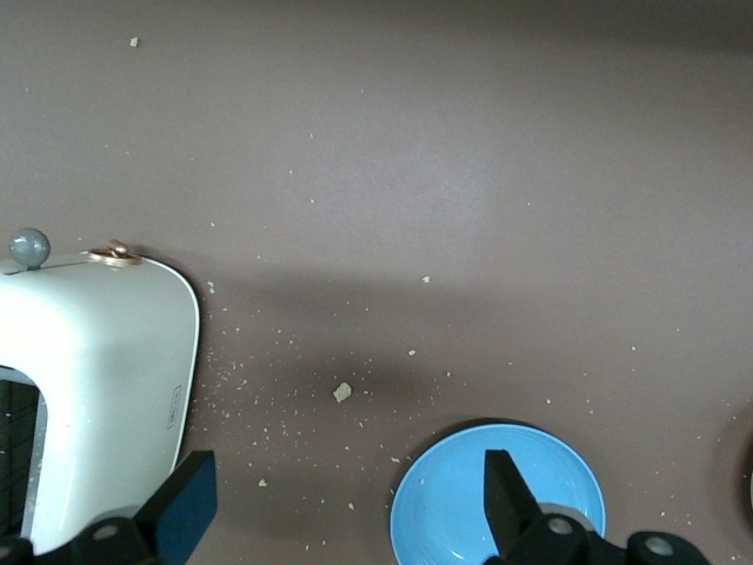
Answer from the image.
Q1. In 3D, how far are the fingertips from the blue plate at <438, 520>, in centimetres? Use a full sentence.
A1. The gap between the jaw tips and the blue plate at <438, 520> is about 32.5 centimetres.

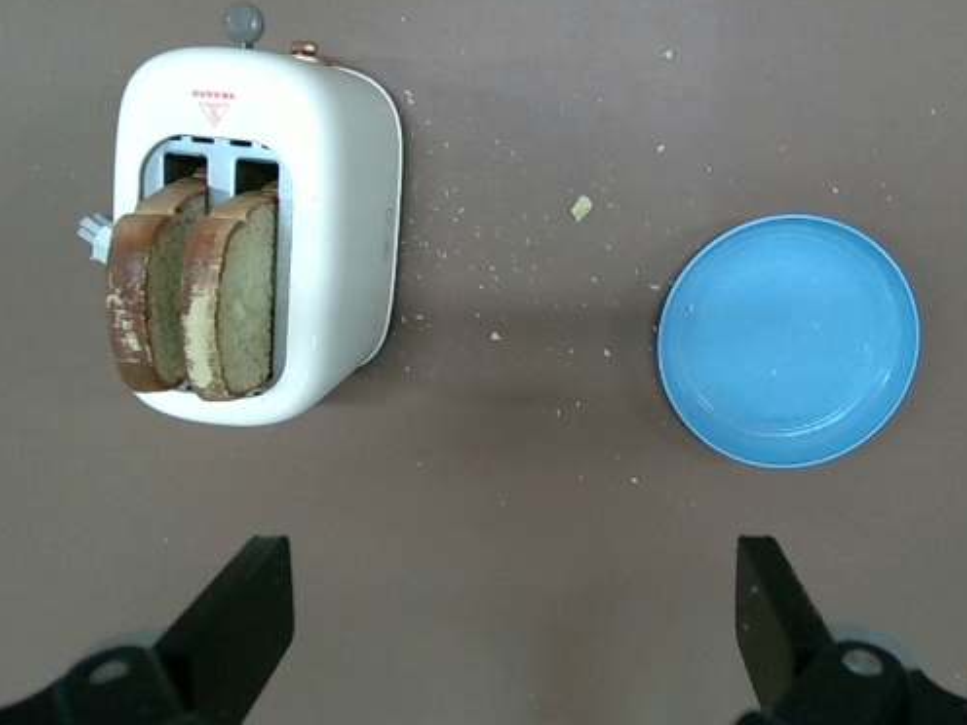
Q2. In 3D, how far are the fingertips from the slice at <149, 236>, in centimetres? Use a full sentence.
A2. The gap between the jaw tips and the slice at <149, 236> is about 29.7 centimetres.

